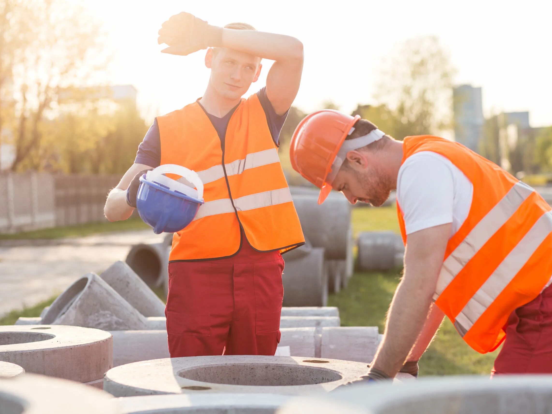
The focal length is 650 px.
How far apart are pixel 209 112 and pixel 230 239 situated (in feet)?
2.35

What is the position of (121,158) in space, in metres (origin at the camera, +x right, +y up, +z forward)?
(-8.57, 2.67, 35.96)

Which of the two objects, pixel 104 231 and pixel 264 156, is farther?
pixel 104 231

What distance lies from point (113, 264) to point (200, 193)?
3191mm

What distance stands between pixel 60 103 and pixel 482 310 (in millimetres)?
25599

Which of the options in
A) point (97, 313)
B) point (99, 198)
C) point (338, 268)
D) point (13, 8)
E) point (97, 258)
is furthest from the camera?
point (99, 198)

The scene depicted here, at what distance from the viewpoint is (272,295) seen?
3241 mm

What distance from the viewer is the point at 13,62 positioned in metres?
22.8

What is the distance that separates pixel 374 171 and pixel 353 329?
2.27 m

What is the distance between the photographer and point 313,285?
841 cm

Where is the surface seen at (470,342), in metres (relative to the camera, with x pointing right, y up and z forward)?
(0.80, -0.56, 2.65)

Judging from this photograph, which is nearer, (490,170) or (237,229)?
(490,170)

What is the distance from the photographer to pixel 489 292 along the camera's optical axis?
2473 millimetres

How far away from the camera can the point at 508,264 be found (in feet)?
7.95

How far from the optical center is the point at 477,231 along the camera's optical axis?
2.40 meters

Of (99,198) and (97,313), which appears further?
(99,198)

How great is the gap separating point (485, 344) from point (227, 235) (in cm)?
131

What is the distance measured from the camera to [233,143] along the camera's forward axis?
3352mm

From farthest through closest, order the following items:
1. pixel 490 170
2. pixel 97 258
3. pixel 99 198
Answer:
pixel 99 198, pixel 97 258, pixel 490 170

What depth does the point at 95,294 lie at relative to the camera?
15.9ft

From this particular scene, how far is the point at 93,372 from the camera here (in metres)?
3.30

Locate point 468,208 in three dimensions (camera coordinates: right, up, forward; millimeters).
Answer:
(714, -6, 2393)

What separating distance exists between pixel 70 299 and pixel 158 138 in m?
2.59
